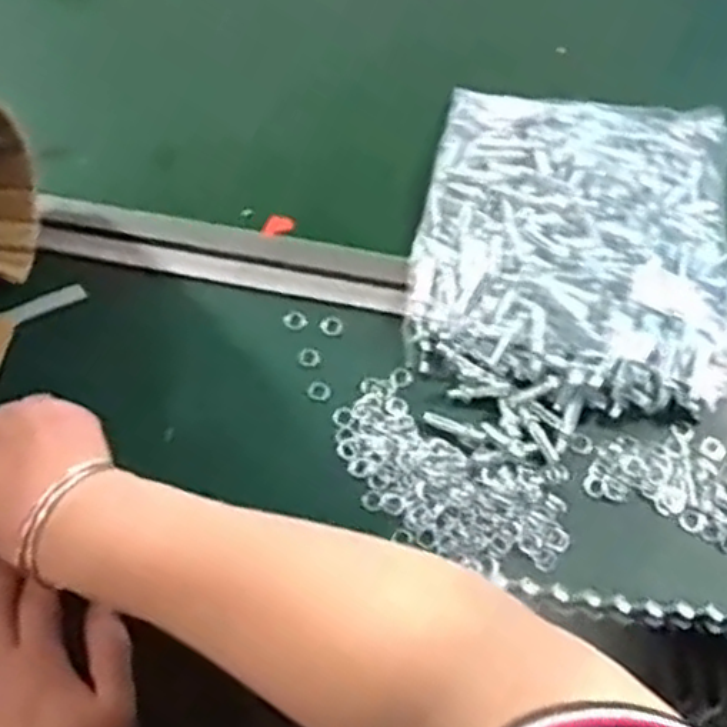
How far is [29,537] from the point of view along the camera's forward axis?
0.433 meters

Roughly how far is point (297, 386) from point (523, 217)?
176mm

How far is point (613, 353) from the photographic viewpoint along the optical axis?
540 mm

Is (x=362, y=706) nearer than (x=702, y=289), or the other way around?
(x=362, y=706)

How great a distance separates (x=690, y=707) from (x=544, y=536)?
0.372 feet

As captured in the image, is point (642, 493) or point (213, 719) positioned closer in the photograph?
point (213, 719)

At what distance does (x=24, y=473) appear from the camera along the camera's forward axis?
1.459ft

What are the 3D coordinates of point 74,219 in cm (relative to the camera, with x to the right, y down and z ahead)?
(-18.8, -9.4, 61.6)

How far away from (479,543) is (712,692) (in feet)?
0.461

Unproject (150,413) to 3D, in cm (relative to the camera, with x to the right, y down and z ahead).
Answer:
(-12.7, 3.0, 56.6)

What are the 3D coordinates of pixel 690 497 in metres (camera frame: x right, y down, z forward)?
(0.188, 0.077, 0.535)

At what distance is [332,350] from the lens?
0.582 metres

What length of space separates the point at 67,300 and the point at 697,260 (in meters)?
0.398

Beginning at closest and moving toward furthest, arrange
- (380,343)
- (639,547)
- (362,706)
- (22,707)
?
1. (362,706)
2. (22,707)
3. (639,547)
4. (380,343)

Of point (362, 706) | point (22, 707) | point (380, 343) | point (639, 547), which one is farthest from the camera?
point (380, 343)

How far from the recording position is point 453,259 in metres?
0.581

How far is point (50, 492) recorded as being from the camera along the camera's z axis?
438mm

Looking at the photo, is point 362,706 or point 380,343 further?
point 380,343

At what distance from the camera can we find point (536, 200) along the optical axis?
23.17 inches

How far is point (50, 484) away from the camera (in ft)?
1.446

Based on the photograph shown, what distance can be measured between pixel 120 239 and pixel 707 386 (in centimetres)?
37.6

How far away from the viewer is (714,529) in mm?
528

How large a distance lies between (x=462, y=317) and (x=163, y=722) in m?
0.276
